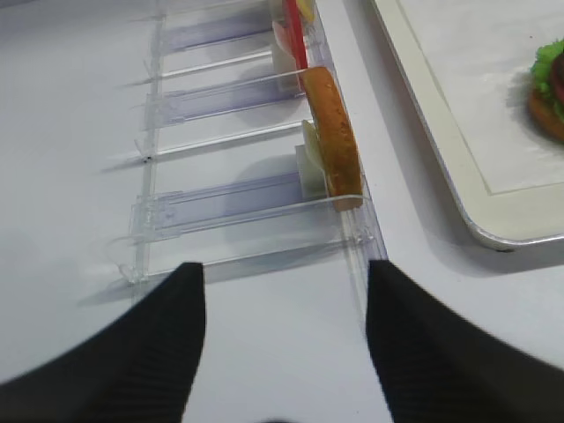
Operator: Which way should you move, and how far in each direction, so you point directly at the lettuce at pixel 547,53? [metres]
Robot: Right by 0.213 m, up by 0.046 m
Operator: gripper pushed 0.6 m where it points... still short of the lettuce at pixel 547,53? Yes or no?
Robot: No
